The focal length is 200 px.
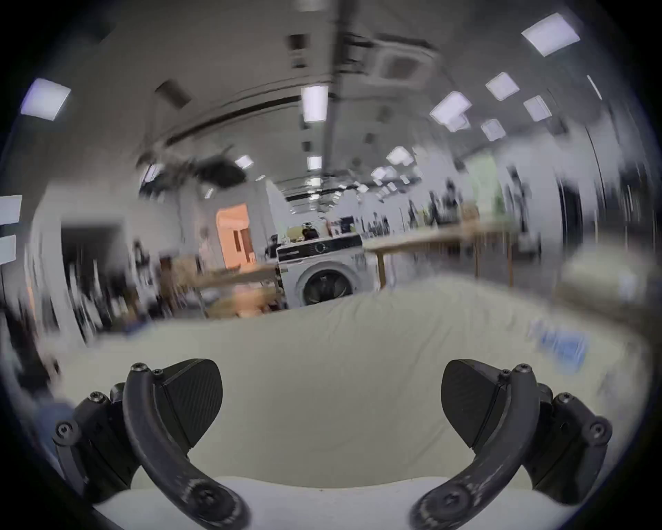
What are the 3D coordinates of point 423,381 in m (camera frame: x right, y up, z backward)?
(0.182, -0.229, -0.313)

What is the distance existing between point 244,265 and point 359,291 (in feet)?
3.405

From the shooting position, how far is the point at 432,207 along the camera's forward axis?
4681 mm

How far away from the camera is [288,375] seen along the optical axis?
1.326 feet

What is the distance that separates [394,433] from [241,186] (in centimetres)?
681.0

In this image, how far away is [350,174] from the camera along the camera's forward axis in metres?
7.746

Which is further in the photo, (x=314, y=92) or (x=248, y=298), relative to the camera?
(x=314, y=92)

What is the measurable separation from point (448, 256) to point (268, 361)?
4119mm

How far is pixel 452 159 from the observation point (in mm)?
5348

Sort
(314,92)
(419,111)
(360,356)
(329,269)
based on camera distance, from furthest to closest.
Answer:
(419,111), (314,92), (329,269), (360,356)

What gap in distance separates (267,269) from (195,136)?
658.0 cm

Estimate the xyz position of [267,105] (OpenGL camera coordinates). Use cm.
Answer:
(-124.0, 311.0, -287.3)

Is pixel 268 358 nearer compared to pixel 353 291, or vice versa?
pixel 268 358

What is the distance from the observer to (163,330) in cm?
70.2

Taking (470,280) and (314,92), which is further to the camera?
(314,92)

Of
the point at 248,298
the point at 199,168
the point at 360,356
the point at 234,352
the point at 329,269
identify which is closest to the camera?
the point at 360,356

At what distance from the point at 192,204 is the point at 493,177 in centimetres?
809.3

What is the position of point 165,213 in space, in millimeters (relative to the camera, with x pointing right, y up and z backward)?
(-4964, 1561, -4385)

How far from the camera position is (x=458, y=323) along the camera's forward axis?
474 millimetres

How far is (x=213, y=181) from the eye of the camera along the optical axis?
4.671m

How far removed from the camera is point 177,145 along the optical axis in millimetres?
4058

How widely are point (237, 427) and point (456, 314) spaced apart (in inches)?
25.32

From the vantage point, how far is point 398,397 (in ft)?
0.956
